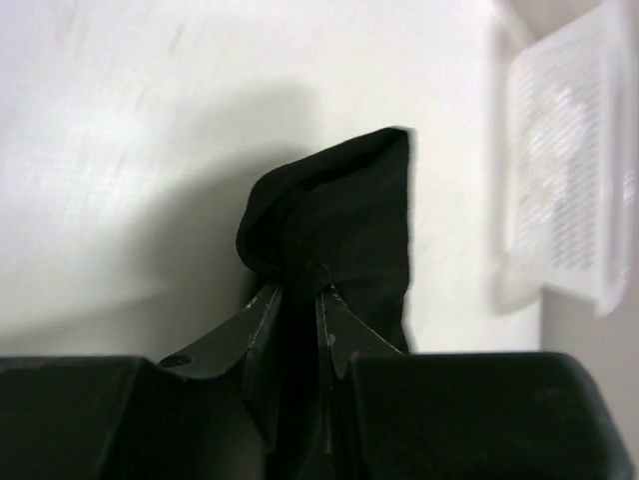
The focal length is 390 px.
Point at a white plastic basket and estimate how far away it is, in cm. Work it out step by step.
Pixel: (571, 115)
Edge pixels: (572, 23), (572, 292)
Size in the image = 292 - 23 = 269 px
Real size ~ 29.8 cm
Depth = focal length * real size / size in the image = 390 * 29.8 / 269 = 43.2 cm
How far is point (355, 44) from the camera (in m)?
0.262
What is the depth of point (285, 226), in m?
0.166
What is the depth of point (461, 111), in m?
0.392
